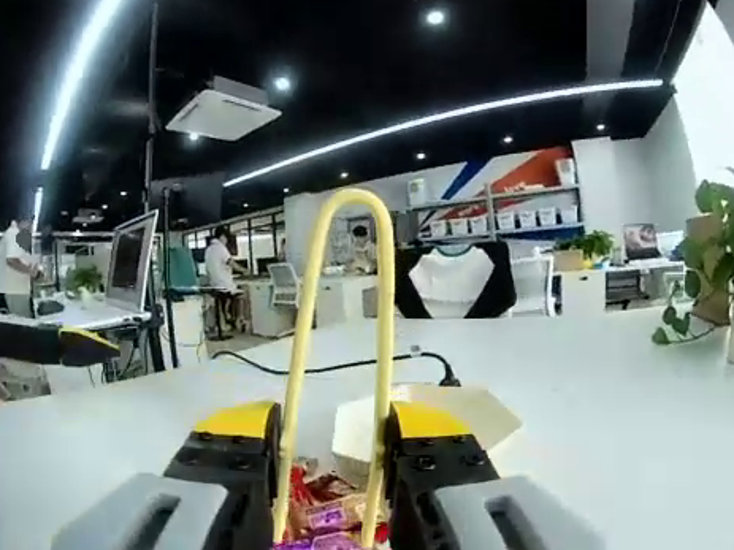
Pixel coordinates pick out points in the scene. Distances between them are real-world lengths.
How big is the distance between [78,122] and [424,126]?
4456 millimetres

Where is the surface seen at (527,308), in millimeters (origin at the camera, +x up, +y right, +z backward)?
(-250, 1150, -2190)

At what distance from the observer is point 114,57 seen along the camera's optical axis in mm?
1782

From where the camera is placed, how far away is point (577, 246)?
256.6cm

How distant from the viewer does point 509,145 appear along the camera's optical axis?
4570 mm

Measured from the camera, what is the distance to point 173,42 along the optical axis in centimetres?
194.6

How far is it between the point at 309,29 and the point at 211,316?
3940 mm

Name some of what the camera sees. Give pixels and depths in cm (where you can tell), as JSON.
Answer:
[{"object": "white table", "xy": [653, 462]}, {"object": "pale open paper box", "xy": [492, 417], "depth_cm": 34.1}]

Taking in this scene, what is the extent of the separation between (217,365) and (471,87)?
386.6 centimetres

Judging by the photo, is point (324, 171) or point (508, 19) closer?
point (508, 19)

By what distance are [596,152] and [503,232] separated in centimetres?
196.2

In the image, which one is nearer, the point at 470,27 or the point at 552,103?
the point at 470,27

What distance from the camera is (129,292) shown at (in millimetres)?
649

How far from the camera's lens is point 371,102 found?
3.568 meters

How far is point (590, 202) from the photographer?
3872mm

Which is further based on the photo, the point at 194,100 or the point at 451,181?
the point at 451,181

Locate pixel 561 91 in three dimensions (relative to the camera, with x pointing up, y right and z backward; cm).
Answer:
(183.5, 209.1, -263.8)

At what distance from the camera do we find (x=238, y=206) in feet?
18.924
